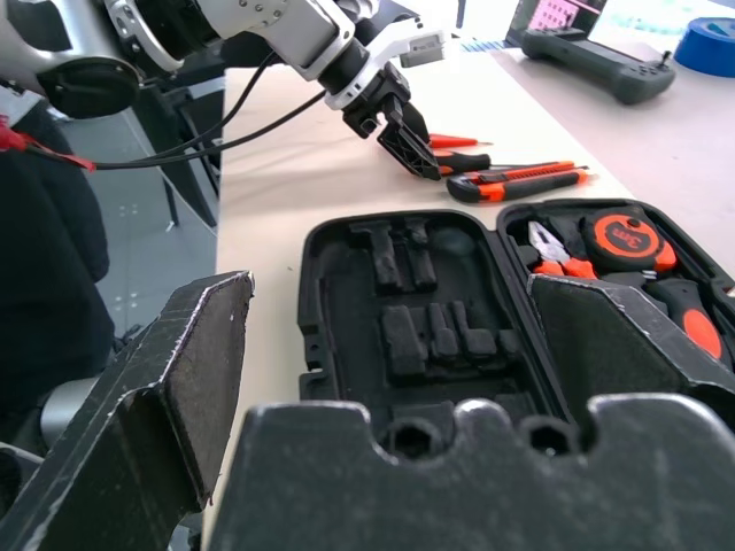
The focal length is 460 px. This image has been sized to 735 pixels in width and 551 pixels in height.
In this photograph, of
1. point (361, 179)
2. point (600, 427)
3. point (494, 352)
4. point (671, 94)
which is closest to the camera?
point (600, 427)

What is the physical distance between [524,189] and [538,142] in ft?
0.365

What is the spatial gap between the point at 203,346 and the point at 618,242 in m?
0.340

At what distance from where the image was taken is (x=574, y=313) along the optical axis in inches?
3.27

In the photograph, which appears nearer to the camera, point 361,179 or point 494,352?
point 494,352

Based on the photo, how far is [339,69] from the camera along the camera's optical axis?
371mm

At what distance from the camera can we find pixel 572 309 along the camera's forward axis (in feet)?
0.276

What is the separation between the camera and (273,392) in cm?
28.6

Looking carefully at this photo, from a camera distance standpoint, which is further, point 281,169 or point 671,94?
point 671,94

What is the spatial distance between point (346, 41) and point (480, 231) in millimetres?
179

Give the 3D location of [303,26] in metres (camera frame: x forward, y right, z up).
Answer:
(0.334, -0.043, 0.183)

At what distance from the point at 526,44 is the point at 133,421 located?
2.376 ft

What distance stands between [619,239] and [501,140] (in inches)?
8.38

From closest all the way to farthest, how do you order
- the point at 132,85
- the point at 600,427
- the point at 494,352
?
the point at 600,427 < the point at 494,352 < the point at 132,85

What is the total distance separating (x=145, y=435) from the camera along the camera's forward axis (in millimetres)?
58

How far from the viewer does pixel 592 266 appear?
33.1cm

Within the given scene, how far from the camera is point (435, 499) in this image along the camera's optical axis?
0.041 meters

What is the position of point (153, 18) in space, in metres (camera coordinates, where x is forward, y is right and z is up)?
(0.302, -0.140, 0.171)

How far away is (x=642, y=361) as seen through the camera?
64 mm

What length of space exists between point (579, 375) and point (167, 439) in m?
0.069

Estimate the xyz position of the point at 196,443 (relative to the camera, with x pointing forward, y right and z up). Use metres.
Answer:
(0.065, -0.024, -0.024)

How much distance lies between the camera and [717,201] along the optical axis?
0.417 m
